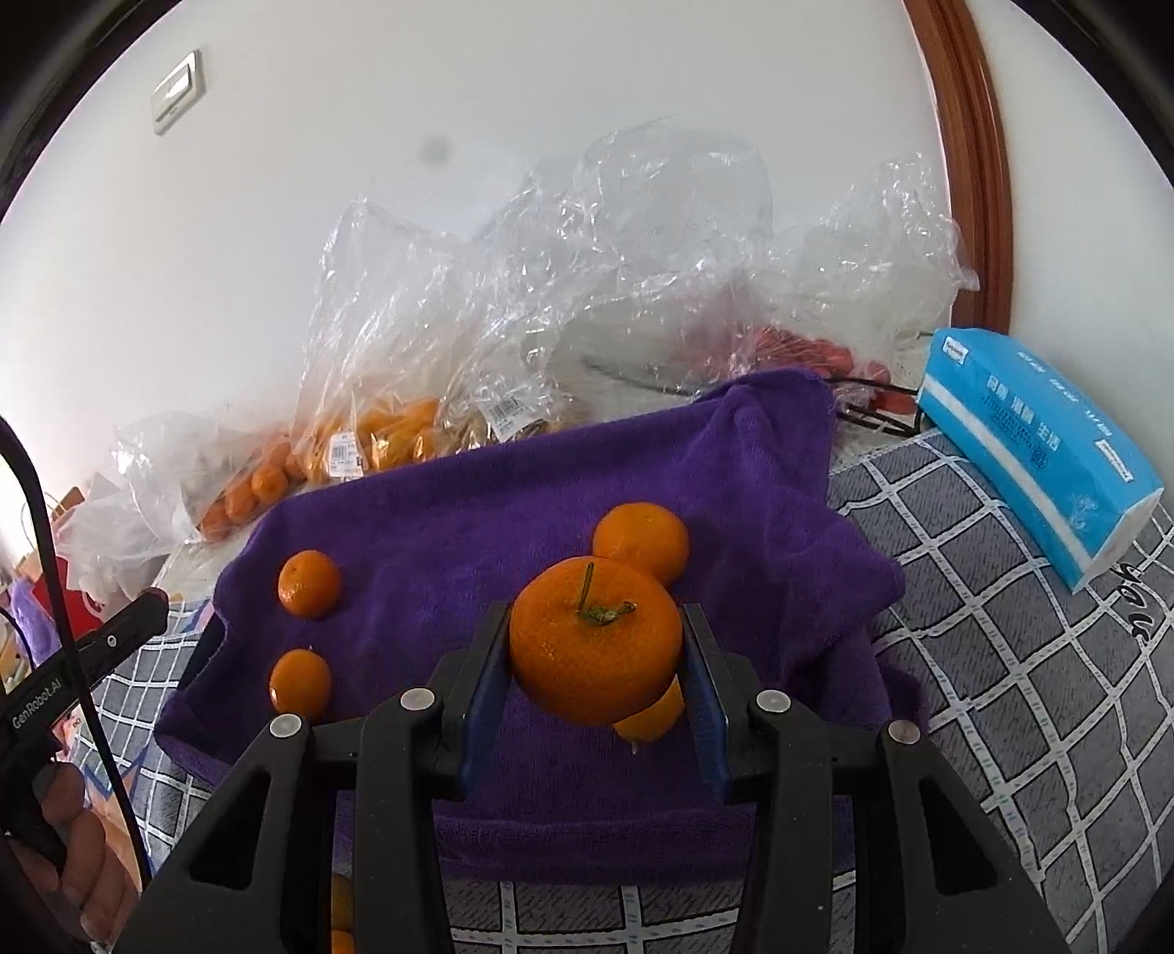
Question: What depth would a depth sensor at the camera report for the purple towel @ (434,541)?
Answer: 25.4 cm

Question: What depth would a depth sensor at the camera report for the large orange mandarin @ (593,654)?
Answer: 9.2 cm

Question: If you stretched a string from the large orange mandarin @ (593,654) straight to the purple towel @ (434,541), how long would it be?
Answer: 18.7 cm

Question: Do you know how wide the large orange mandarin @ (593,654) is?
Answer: 3.9 cm

